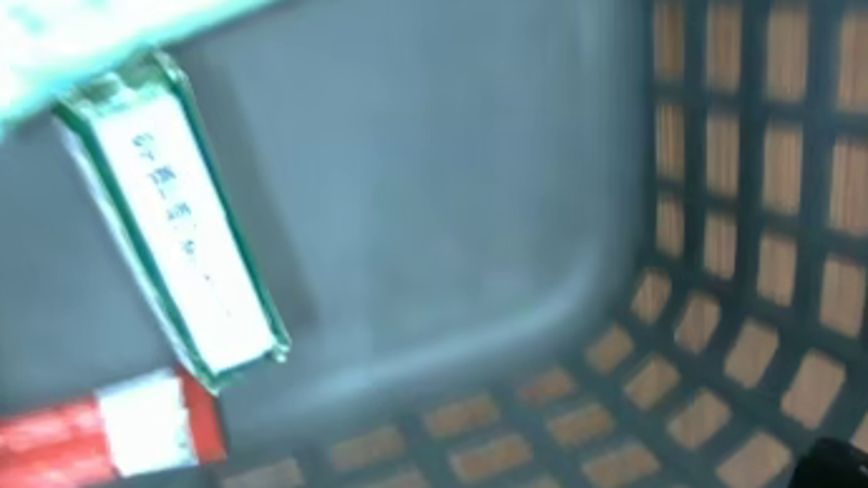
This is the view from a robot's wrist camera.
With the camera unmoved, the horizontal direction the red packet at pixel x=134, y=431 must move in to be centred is right.
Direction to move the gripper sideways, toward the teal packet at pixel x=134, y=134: left.
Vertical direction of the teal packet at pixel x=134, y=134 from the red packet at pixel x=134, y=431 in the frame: up
